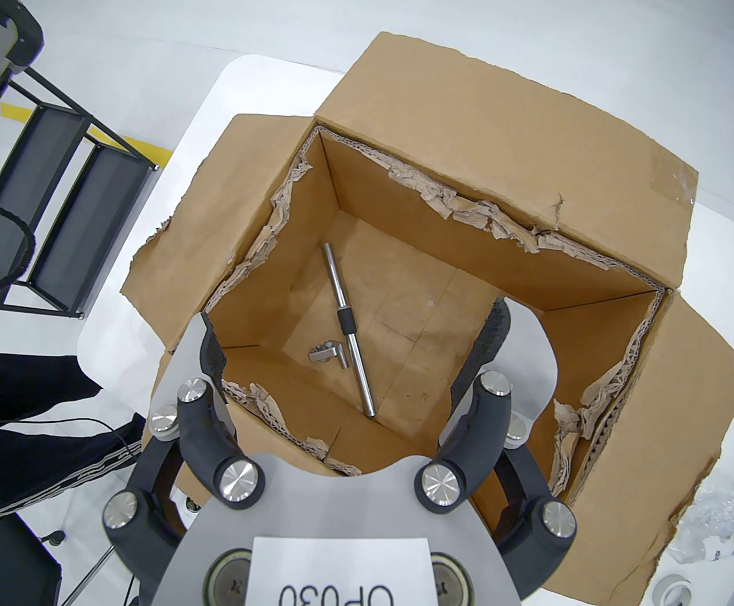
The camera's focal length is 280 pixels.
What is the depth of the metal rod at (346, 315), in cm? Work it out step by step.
True size: about 23.0 cm
Edge pixels: (328, 242), (371, 417)
Size in pixels = sqrt((371 - 328)^2 + (417 - 242)^2) = 180 px
Distance from the camera = focal length * true size / size in pixels = 280 * 23.0 / 180 = 35.8 cm
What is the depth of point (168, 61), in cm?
132.4
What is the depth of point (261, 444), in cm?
20.2
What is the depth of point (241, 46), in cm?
127.0
